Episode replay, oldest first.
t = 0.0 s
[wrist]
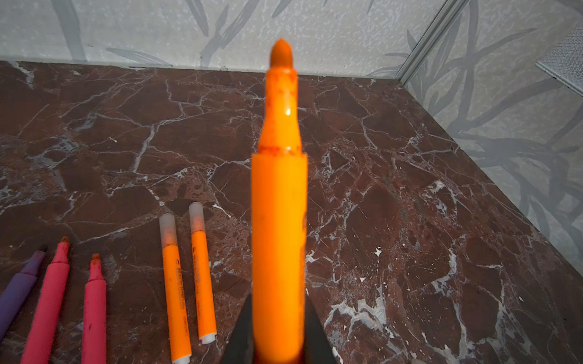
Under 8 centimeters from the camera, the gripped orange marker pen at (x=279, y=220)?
yes
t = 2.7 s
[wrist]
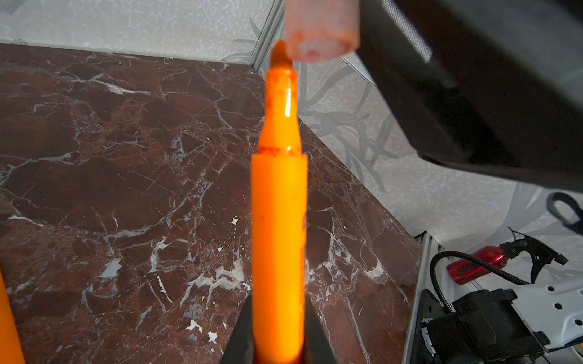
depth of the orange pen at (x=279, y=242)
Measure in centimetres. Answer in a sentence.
The estimated depth of the orange pen at (x=279, y=242) from the camera is 5.8 centimeters.
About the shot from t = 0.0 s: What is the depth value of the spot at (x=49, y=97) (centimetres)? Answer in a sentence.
Seen from the camera, the spot at (x=49, y=97) lies at a depth of 29.5 centimeters.
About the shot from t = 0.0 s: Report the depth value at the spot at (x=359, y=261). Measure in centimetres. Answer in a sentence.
Measured from the camera, the spot at (x=359, y=261) is 31.8 centimeters away.
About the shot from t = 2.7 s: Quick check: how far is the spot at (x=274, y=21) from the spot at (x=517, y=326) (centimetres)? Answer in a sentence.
The Euclidean distance from the spot at (x=274, y=21) to the spot at (x=517, y=326) measures 82.0 centimeters.
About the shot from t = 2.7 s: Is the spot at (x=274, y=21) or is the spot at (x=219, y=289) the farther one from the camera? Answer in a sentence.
From the camera's viewpoint, the farther of the spot at (x=274, y=21) and the spot at (x=219, y=289) is the spot at (x=274, y=21).
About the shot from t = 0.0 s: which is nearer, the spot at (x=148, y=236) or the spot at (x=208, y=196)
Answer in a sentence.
Comparing the spot at (x=148, y=236) with the spot at (x=208, y=196), the nearer to the camera is the spot at (x=148, y=236).
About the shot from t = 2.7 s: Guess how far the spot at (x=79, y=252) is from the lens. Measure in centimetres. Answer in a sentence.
The camera depth at the spot at (x=79, y=252) is 22.6 centimeters.
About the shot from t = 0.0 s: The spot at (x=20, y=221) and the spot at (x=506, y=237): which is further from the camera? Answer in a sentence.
From the camera's viewpoint, the farther of the spot at (x=20, y=221) and the spot at (x=506, y=237) is the spot at (x=506, y=237).
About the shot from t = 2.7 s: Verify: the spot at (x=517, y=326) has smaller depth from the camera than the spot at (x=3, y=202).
no
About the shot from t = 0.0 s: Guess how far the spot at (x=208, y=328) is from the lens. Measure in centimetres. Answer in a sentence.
The spot at (x=208, y=328) has a depth from the camera of 21.1 centimeters.
